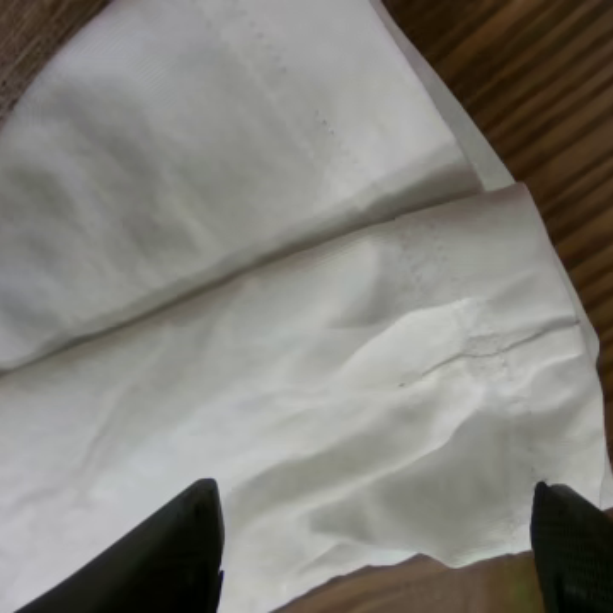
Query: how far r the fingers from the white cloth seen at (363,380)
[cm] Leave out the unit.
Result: 5.8
